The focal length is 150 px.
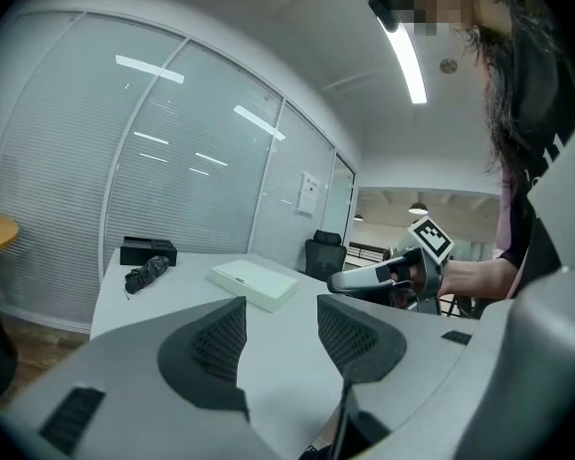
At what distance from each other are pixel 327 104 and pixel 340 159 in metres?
0.87

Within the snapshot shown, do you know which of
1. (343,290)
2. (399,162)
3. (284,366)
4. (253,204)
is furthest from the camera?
(399,162)

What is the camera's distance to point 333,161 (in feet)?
6.70

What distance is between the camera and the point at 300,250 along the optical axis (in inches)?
71.07

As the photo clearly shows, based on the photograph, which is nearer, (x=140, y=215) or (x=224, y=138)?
(x=140, y=215)

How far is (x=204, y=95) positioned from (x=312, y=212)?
1600mm

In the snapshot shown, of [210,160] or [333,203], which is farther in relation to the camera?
[333,203]

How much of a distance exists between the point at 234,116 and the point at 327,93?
1.71m

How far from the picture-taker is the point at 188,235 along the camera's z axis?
0.91m

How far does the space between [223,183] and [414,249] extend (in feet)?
3.72

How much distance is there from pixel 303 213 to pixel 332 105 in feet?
5.84

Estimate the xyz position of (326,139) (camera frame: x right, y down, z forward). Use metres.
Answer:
(0.551, -1.241, 1.859)

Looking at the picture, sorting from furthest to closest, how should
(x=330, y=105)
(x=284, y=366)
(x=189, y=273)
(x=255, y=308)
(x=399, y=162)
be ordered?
1. (x=399, y=162)
2. (x=330, y=105)
3. (x=189, y=273)
4. (x=255, y=308)
5. (x=284, y=366)

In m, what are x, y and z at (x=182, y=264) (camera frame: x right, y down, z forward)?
(-0.503, 0.171, 0.626)

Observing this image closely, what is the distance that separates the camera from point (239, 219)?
116.8 cm

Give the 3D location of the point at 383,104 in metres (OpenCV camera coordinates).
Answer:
(1.706, -2.167, 1.925)

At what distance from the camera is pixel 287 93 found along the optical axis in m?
1.27

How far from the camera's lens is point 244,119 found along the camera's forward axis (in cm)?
103.2

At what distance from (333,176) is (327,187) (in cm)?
27.0

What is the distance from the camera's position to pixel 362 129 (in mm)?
2670

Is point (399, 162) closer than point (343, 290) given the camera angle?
No

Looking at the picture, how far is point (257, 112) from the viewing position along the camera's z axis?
3.602 feet

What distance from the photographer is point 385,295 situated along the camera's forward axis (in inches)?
6.96
